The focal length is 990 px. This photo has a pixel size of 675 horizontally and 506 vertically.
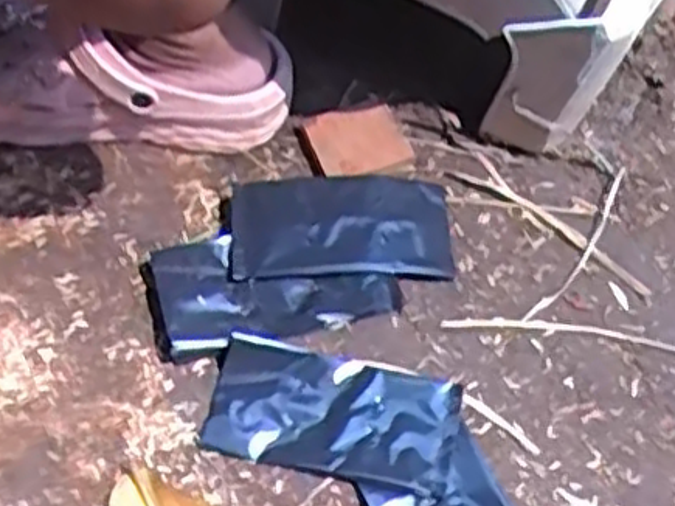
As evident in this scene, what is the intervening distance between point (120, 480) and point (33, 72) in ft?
0.902

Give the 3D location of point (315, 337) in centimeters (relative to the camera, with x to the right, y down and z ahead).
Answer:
(-1.4, 5.4, 63.7)

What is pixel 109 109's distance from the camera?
0.672 meters

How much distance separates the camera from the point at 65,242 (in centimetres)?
68.4

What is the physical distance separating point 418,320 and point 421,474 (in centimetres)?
10.3

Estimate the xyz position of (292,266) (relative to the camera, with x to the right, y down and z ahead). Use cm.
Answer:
(-2.9, 0.9, 64.4)

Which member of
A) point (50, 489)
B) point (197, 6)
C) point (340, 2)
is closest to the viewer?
point (197, 6)

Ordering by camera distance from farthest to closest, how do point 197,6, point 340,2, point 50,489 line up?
point 340,2 → point 50,489 → point 197,6

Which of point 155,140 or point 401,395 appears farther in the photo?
point 155,140

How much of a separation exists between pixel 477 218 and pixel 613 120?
0.127m

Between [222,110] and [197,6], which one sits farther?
[222,110]

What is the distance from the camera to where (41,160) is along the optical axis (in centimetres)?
71.4

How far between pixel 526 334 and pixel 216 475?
21.7 cm

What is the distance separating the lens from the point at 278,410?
62.6cm

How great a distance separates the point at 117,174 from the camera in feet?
2.255

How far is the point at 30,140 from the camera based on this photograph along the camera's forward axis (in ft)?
2.369

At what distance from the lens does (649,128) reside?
70.2 cm

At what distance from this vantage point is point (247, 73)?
25.86 inches

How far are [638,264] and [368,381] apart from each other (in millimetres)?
202

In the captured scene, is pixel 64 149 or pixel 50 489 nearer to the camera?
pixel 50 489

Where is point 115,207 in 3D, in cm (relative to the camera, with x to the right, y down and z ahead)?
(-15.1, -3.1, 68.6)

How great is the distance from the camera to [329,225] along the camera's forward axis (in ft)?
2.127

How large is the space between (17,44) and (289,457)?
0.330m
